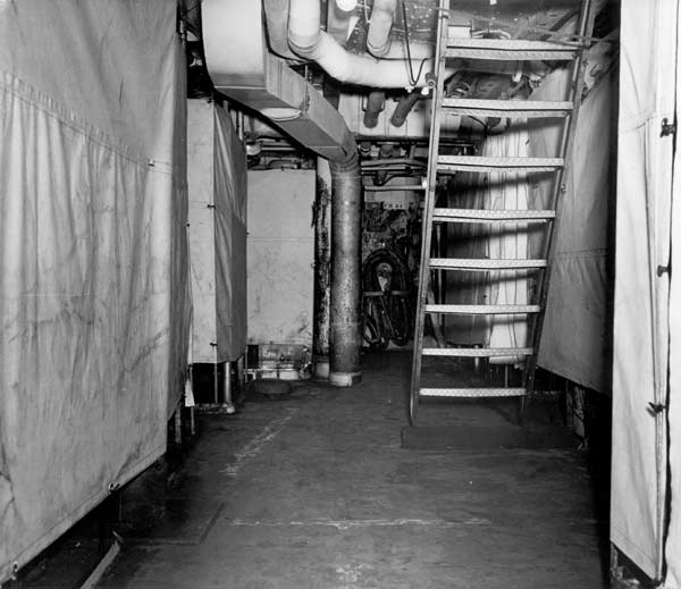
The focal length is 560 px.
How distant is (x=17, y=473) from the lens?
4.27 feet

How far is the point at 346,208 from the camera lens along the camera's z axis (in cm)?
588

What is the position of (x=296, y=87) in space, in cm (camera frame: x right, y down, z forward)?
(-27, -129, 352)

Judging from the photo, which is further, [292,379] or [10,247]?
[292,379]

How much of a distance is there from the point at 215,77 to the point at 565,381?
3.10 meters

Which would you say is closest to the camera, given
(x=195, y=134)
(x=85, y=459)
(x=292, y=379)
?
(x=85, y=459)

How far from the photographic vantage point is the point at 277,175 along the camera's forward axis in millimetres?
6277

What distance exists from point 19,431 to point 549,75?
148 inches

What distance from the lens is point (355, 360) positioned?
19.7 feet

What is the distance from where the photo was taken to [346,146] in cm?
496

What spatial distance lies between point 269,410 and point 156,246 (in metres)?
2.67

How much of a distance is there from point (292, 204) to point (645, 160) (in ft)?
16.5

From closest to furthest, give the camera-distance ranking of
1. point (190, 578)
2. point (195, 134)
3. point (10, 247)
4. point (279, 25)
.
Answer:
point (10, 247)
point (190, 578)
point (279, 25)
point (195, 134)

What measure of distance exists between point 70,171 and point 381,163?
5156 millimetres

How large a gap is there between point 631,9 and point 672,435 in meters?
1.12

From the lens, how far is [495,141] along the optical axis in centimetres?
491

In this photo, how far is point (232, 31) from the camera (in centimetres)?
277

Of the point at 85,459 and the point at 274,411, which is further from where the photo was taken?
the point at 274,411

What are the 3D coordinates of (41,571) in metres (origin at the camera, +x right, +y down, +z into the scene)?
(-1.06, 0.98, 1.99)

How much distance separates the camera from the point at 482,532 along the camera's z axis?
96.0 inches

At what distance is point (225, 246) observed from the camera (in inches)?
176

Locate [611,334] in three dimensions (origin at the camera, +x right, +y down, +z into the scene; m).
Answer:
(1.45, 0.21, 3.01)

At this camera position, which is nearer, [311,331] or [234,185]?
[234,185]
